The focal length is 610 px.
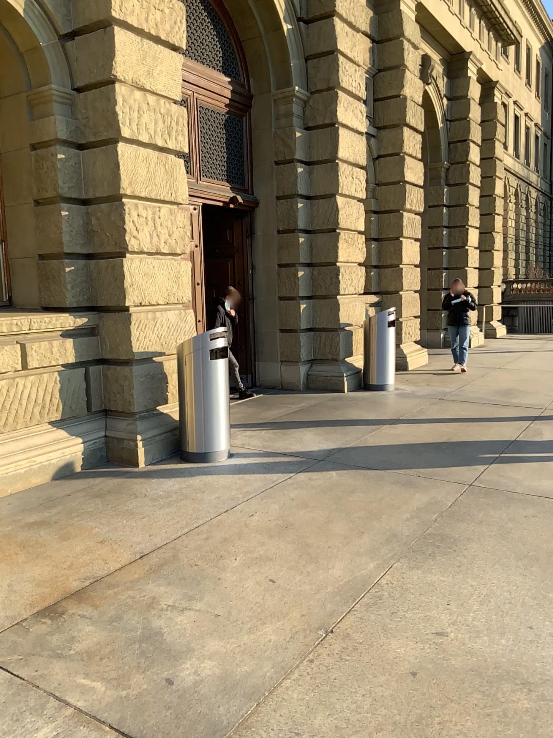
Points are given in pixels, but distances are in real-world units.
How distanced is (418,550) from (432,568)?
0.24 meters

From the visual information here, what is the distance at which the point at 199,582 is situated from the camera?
344cm

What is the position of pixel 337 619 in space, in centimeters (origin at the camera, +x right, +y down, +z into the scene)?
(31, 129, 304)

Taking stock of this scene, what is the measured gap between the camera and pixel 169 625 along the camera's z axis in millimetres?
3016

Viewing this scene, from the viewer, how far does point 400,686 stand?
8.37 ft

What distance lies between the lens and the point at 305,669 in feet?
8.76

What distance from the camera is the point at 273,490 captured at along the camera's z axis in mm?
4922

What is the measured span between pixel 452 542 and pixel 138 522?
6.97 ft

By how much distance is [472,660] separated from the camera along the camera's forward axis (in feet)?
8.86

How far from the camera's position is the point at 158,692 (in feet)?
8.33

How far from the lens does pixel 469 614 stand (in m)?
3.06

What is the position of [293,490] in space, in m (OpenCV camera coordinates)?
(0.15, 1.04, 4.92)

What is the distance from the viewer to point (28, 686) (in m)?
2.60

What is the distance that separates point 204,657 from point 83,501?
87.3 inches

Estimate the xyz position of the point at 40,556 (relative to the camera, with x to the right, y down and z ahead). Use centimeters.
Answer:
(-143, 119, 371)
